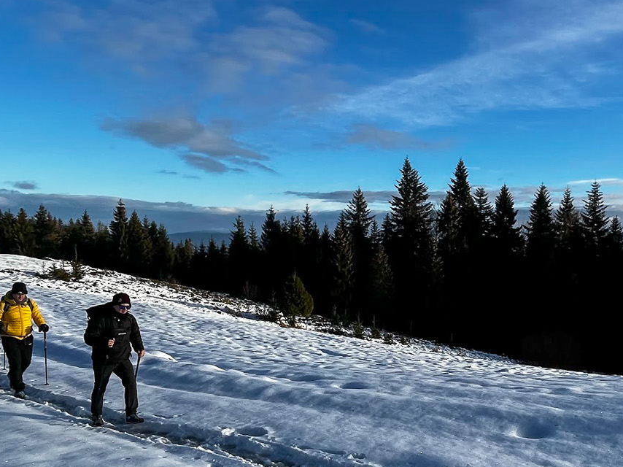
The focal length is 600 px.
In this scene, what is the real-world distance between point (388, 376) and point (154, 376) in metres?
4.42

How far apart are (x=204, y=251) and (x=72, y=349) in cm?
6665

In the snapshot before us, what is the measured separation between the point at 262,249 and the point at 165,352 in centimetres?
5575

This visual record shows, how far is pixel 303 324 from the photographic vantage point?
85.2ft

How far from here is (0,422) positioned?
363 inches

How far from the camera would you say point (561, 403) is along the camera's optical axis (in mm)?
7546

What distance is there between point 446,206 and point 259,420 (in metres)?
46.0

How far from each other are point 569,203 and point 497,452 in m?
45.6

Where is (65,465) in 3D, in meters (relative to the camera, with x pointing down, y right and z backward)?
(2.55, -2.51, -7.07)

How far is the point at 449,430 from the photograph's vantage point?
705 cm

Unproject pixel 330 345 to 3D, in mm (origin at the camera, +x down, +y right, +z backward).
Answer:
(3311, 718, -17405)

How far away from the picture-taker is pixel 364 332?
24843mm

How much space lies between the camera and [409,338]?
30.7m

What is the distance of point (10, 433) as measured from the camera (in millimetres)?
8517

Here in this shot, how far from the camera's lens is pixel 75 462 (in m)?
7.14

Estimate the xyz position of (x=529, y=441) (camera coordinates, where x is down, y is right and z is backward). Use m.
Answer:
(2.45, 2.54, -6.40)

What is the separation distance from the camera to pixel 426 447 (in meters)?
6.55

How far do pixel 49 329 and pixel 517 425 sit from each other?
15.1m
